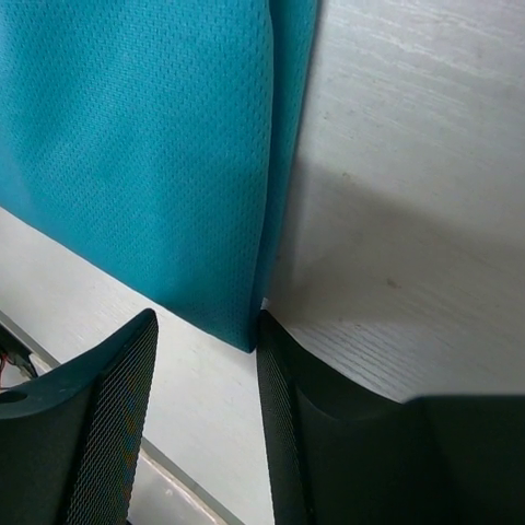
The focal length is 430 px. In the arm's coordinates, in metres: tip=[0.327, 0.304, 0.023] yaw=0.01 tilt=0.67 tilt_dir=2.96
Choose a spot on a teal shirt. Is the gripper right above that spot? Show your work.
Teal shirt: at (114, 143)
Spot straight below the gripper: (205, 316)
Gap right in the picture ≈ -0.032 m
Gap up in the picture ≈ 0.055 m
Picture right, in the arm's axes = (cos(yaw), sin(yaw)) = (cos(0.01), sin(0.01)) = (1.000, 0.010)
Picture up, in the arm's axes = (-sin(yaw), cos(yaw)) = (-0.010, 1.000)
Move = gap right * picture right + gap up * picture up = -0.032 * (1.000, 0.010) + 0.055 * (-0.010, 1.000) = (-0.033, 0.055) m
Goal = tip + move = (0.327, 0.304) + (-0.033, 0.055) = (0.294, 0.359) m
Length of the move = sqrt((-0.033)^2 + 0.055^2) = 0.064 m
Lined up (within 0.02 m)? 0.064 >= 0.02, so no
